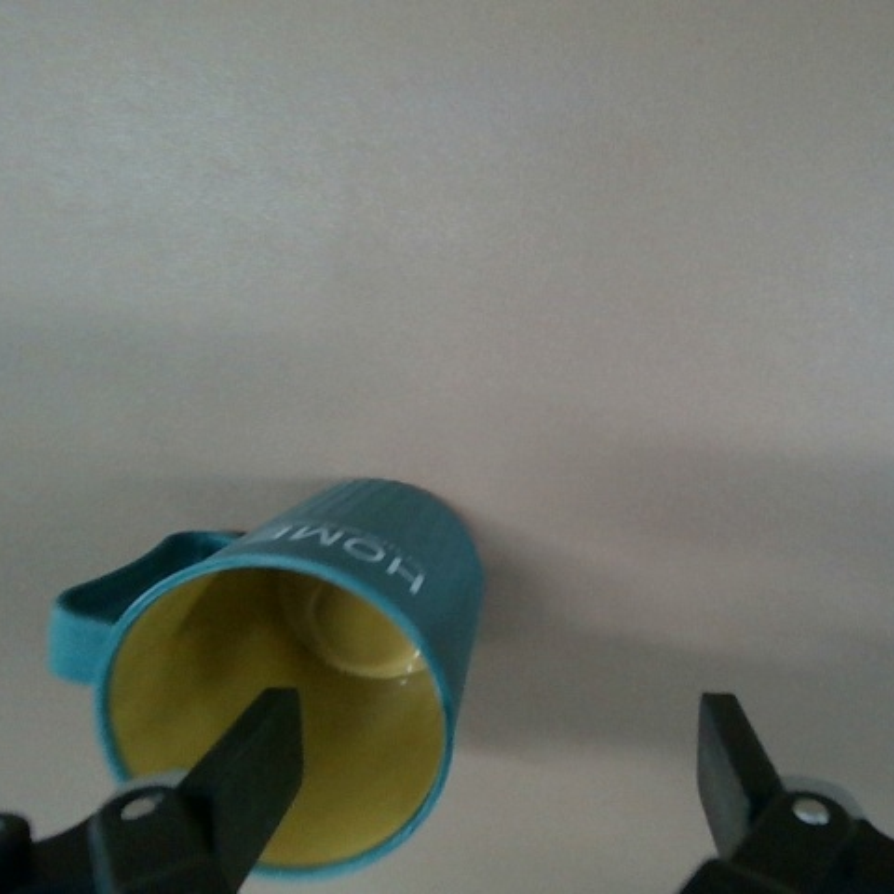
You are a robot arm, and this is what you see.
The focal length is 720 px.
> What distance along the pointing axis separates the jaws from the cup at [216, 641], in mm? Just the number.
48
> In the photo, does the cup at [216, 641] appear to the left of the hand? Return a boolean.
true
